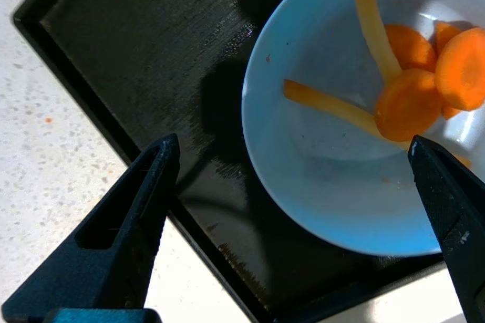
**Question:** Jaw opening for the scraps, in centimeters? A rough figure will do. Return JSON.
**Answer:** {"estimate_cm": 3}

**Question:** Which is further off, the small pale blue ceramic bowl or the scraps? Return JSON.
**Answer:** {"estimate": "small pale blue ceramic bowl"}

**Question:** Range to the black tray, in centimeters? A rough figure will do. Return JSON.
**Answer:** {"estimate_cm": 18}

